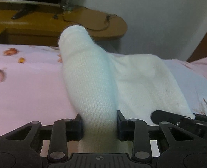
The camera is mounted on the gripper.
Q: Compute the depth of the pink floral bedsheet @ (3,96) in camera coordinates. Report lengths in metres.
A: It's 0.218 metres away.
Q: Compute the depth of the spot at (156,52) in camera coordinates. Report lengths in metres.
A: It's 1.453 metres away.
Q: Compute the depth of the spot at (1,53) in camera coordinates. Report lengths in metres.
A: It's 0.292 metres away.
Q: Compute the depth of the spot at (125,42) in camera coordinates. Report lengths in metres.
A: It's 1.243 metres away.
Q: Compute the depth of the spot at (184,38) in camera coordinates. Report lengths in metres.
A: It's 1.432 metres away.
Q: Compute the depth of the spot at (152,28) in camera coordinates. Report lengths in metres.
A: It's 1.212 metres away.
